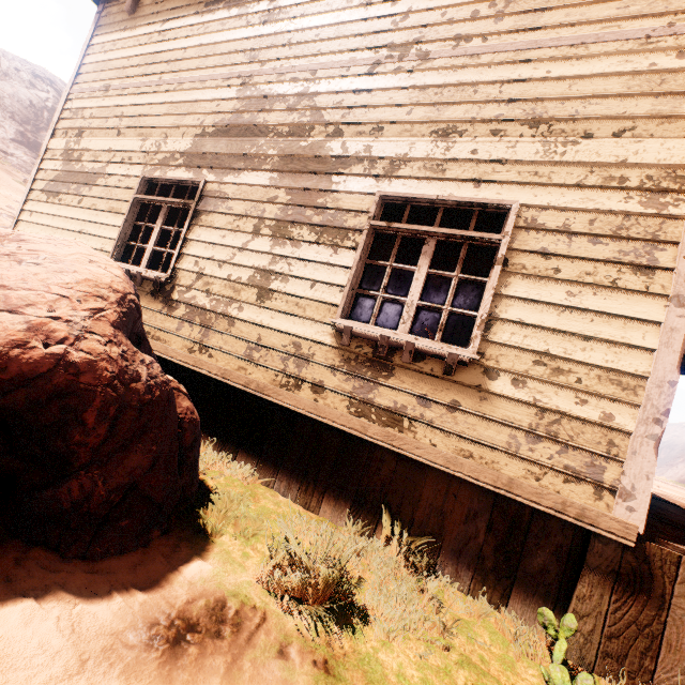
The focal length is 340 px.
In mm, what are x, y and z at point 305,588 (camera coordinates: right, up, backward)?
(-228, -1517, -2115)

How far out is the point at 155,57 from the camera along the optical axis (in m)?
5.87

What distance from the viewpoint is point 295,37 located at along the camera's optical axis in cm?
464

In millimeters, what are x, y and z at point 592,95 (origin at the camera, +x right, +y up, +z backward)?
(2228, 2199, -3053)

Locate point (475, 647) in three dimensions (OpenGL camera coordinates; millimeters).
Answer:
(869, -1985, -2232)

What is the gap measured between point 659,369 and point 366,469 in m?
2.45

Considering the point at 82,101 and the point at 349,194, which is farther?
the point at 82,101

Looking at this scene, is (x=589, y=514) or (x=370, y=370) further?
(x=370, y=370)

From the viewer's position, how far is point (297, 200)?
4.09 metres

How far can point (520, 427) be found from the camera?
2770mm

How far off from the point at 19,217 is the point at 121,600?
7953 millimetres

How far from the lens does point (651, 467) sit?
2.41 m

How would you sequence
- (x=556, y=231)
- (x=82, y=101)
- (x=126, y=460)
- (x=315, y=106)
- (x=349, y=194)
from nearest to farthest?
(x=126, y=460) < (x=556, y=231) < (x=349, y=194) < (x=315, y=106) < (x=82, y=101)

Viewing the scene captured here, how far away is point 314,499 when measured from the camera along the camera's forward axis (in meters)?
3.44

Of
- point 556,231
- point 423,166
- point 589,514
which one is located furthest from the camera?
point 423,166

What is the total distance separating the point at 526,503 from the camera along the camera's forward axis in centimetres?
258

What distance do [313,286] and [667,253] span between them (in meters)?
3.05

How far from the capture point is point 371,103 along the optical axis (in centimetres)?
395

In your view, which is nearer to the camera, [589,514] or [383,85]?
[589,514]

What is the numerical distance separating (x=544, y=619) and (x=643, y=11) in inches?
196

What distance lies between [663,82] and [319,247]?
329cm

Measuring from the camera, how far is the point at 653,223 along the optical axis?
2705 mm

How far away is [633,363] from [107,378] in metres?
3.59
